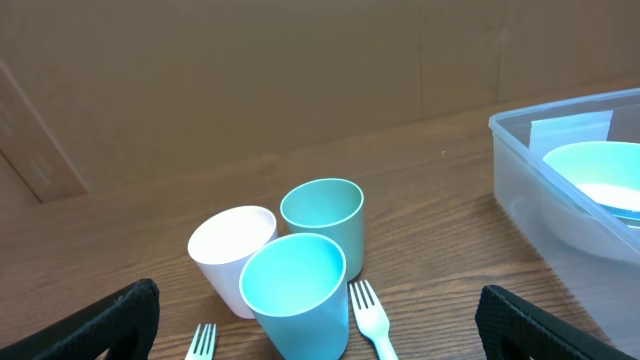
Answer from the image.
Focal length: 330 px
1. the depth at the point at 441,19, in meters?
0.531 meters
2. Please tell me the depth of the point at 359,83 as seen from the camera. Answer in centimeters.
56.8 centimeters
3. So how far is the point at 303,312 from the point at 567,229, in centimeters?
20.6 centimeters
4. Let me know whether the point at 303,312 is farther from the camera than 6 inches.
yes
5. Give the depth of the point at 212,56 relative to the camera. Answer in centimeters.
52.0 centimeters
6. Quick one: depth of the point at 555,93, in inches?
23.8 inches
